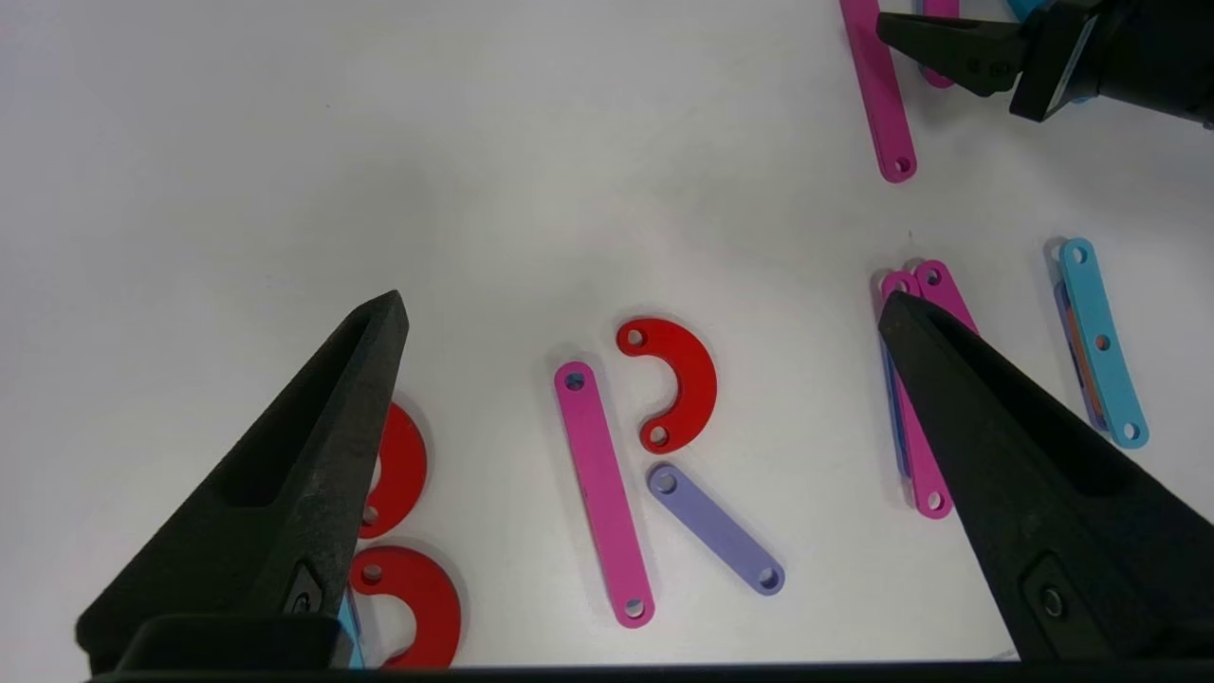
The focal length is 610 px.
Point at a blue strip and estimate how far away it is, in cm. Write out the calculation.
Pixel: (1076, 257)
Edge pixels: (1069, 242), (1131, 448)
Size in pixels = sqrt((1131 - 1069)^2 + (448 - 242)^2) = 215 px
Actual size ≈ 11.8 cm
Depth = focal length * actual size / size in pixels = 610 * 11.8 / 215 = 33.5 cm
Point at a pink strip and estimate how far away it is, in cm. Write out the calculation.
Pixel: (588, 433)
Edge pixels: (569, 362), (638, 626)
Size in pixels = sqrt((638 - 569)^2 + (626 - 362)^2) = 273 px
Actual size ≈ 13.2 cm
Depth = focal length * actual size / size in pixels = 610 * 13.2 / 273 = 29.5 cm
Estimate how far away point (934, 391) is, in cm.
10.3
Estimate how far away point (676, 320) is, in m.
0.318
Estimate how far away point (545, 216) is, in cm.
31.5
